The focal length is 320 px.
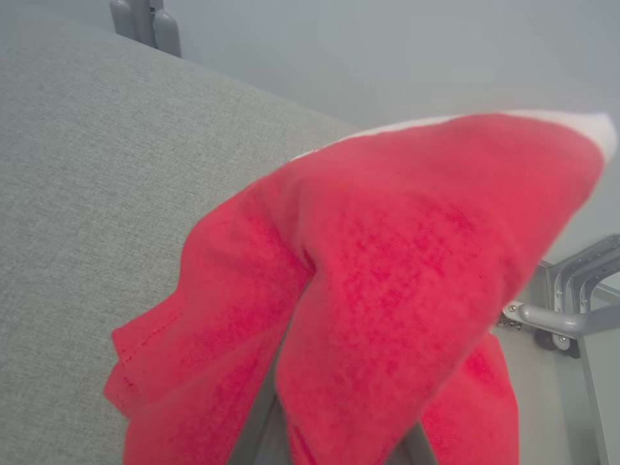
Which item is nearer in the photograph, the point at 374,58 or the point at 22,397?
the point at 22,397

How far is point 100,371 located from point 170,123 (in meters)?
0.198

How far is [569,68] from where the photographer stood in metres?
0.409

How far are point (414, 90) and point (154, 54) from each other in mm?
383

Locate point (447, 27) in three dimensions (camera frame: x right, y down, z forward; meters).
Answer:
(0.190, -0.284, 0.424)

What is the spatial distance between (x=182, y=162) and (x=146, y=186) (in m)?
0.035

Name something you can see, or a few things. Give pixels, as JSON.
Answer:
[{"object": "garment", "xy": [380, 258]}]

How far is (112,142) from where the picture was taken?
25.1cm

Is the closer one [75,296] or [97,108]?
[75,296]

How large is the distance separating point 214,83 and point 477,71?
1.253 ft

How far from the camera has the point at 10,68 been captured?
10.55 inches

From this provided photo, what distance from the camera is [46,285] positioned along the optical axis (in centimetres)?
18.8

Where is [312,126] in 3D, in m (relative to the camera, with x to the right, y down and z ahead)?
(0.003, -0.110, 0.332)

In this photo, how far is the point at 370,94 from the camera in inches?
21.43

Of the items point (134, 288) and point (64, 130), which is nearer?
point (134, 288)

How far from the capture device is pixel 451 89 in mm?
493

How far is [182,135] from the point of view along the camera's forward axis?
0.901 feet

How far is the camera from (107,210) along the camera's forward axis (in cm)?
22.1
